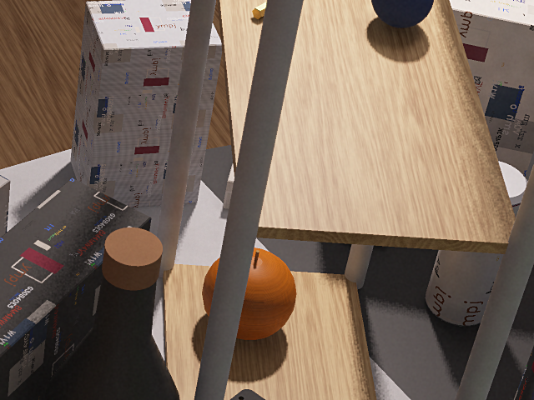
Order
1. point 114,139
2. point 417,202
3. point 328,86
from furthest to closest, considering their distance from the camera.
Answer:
point 114,139 → point 328,86 → point 417,202

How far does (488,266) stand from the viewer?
121.2 cm

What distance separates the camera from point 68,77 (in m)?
3.021

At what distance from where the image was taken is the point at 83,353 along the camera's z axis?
85.4 centimetres

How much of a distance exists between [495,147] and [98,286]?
1.520ft

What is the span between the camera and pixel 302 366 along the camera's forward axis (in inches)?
46.47

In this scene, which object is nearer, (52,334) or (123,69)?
(52,334)

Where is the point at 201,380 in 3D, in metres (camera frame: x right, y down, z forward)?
(-0.037, 0.103, 0.898)

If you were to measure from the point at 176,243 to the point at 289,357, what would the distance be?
0.128 m

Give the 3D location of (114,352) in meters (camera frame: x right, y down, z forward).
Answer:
(-0.081, 0.082, 0.841)

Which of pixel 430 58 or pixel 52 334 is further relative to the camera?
pixel 430 58

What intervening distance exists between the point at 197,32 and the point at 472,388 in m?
0.335

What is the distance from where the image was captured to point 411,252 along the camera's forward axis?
4.322 ft

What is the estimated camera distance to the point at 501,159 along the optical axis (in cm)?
128.9

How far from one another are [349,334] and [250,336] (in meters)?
0.089

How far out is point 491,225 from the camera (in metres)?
0.864

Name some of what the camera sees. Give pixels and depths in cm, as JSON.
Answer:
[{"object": "box", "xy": [136, 98], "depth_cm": 122.9}]

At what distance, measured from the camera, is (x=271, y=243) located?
4.260ft
